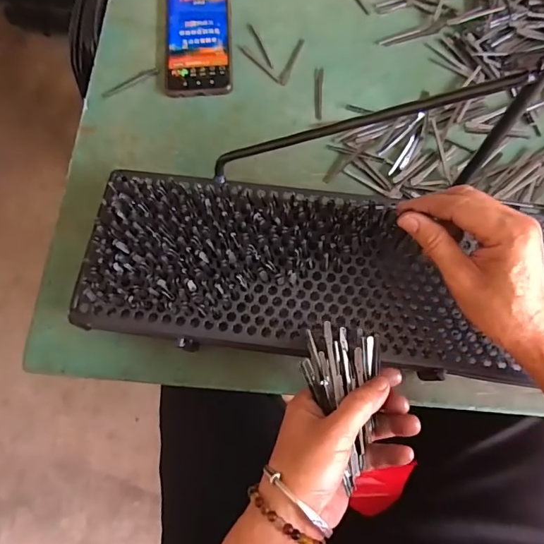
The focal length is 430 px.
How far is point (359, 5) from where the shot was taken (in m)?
0.51

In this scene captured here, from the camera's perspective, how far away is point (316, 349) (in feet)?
1.09

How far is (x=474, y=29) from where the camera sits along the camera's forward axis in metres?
0.48

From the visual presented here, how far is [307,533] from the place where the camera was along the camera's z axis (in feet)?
0.90

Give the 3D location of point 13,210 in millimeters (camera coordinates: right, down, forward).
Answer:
(-677, -162, 1173)

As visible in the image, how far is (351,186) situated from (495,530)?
352 mm

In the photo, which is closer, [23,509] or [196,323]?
[196,323]

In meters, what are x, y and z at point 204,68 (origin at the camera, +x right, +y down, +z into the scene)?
(-0.077, -0.232, 0.496)

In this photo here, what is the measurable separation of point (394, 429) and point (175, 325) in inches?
7.41

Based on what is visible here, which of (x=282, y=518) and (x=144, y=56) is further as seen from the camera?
(x=144, y=56)

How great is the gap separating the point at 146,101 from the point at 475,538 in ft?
1.82

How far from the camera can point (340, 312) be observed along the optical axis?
0.36 m

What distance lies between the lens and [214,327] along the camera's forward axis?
35.7 cm

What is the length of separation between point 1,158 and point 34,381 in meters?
0.61

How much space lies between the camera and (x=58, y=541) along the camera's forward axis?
0.99 m

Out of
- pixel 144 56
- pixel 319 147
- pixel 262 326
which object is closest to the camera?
pixel 262 326

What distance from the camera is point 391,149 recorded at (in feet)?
1.50

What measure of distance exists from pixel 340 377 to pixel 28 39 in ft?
4.67

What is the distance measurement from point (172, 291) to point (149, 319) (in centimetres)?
3.0

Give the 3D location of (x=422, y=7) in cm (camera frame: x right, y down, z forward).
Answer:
(18.1, -31.6, 50.3)

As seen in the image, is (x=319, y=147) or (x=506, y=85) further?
(x=319, y=147)

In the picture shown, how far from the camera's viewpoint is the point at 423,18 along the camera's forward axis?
500mm

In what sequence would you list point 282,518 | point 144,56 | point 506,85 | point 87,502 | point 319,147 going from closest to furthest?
point 506,85
point 282,518
point 319,147
point 144,56
point 87,502
